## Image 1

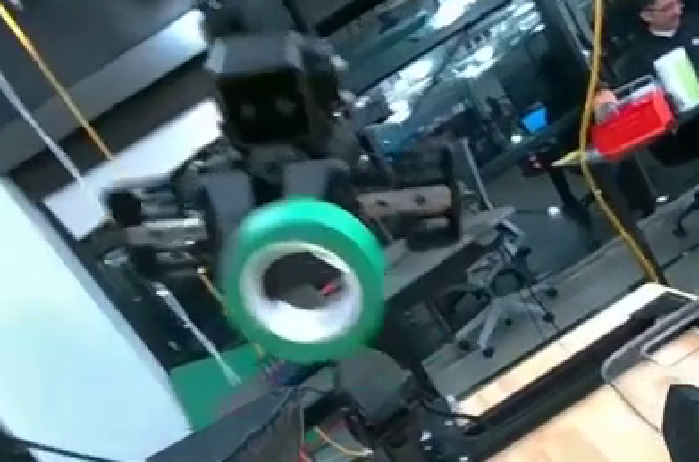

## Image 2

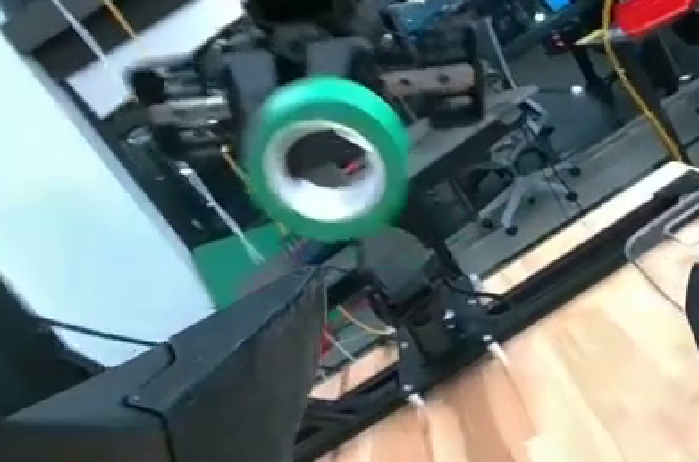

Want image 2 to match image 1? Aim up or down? Up
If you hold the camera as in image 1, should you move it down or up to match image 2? Down
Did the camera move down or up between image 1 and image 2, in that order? Down
